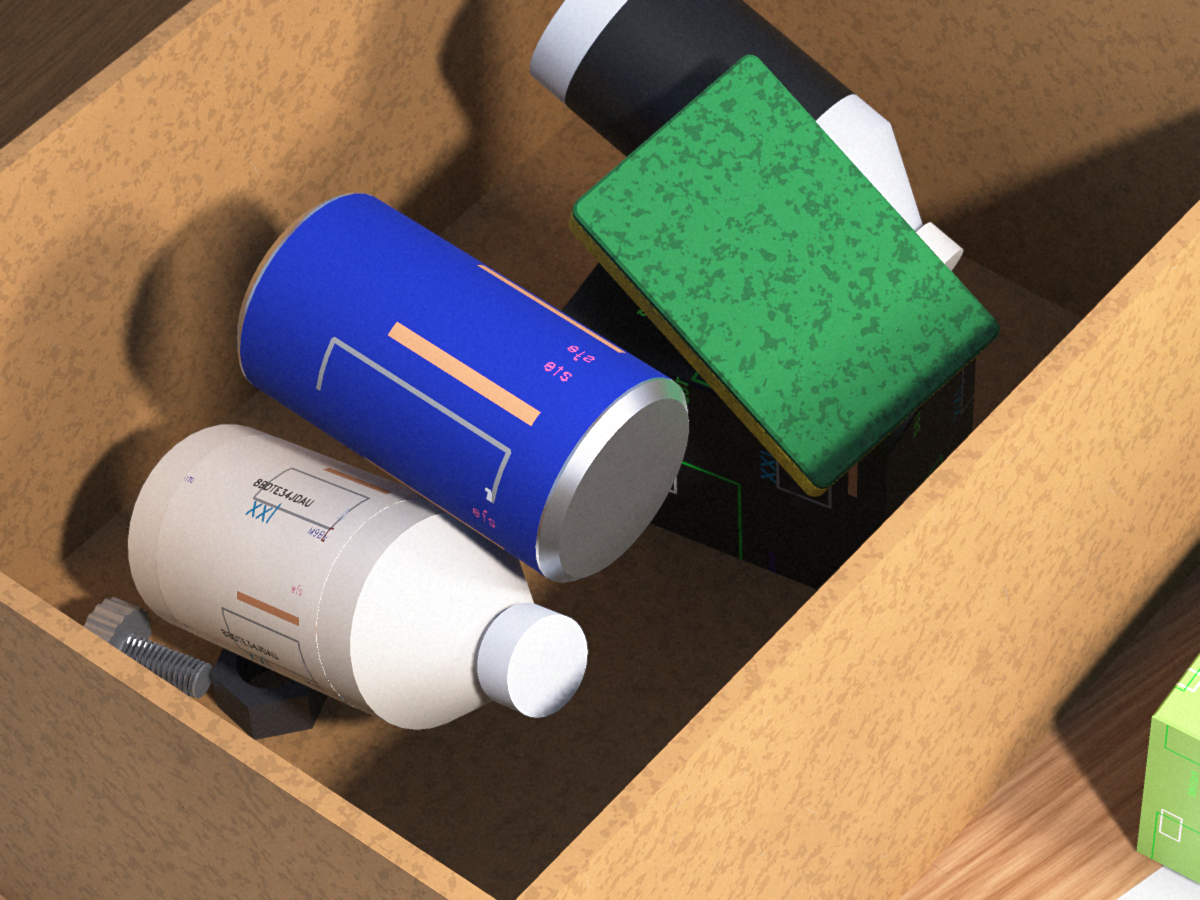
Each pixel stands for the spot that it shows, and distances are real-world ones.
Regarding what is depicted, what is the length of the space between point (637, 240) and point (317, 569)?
13.5cm

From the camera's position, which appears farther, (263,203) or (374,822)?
(263,203)

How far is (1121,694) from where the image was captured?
1.134 metres

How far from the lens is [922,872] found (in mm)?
1092

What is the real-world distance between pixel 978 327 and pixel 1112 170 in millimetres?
132

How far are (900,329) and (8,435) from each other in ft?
0.918

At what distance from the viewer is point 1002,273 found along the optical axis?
1.252 metres

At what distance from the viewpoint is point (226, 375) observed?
47.73 inches

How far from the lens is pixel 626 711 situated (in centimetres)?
113.5

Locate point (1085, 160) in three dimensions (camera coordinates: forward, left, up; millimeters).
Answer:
(1187, -158, 94)

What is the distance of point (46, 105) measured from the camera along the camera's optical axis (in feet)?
8.056

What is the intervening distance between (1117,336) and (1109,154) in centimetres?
17.5

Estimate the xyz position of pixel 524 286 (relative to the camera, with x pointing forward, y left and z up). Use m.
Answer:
(1.260, 0.026, 0.057)

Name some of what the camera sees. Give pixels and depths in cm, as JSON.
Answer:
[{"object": "sponge", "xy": [782, 275], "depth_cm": 107.2}, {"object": "can", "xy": [462, 385], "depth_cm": 101.3}]

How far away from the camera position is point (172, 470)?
1107 mm

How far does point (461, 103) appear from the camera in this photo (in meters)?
1.251

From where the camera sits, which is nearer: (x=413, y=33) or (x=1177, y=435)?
(x=1177, y=435)

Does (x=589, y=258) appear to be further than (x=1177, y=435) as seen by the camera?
Yes
